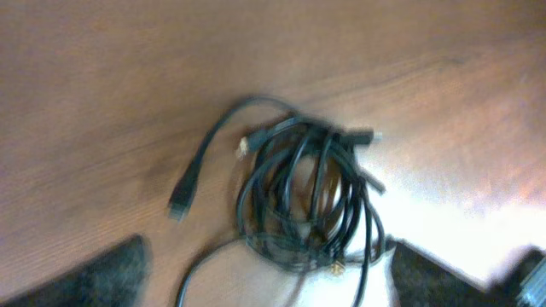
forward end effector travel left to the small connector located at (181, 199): 10 cm
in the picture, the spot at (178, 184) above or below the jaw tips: above
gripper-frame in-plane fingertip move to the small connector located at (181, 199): left: 7 cm; down: 5 cm
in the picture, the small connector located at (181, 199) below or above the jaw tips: above
